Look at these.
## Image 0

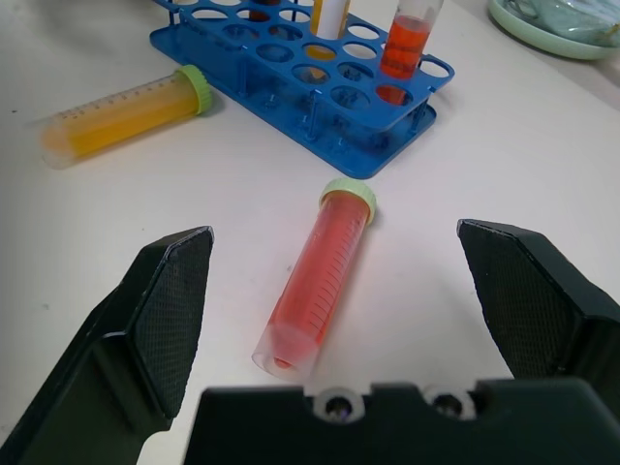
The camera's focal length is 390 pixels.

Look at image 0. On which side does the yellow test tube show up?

Left.

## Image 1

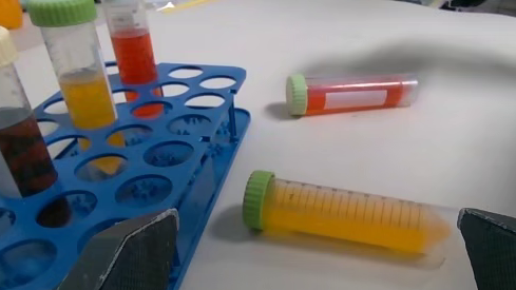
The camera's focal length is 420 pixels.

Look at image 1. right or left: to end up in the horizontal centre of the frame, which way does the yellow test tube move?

Left.

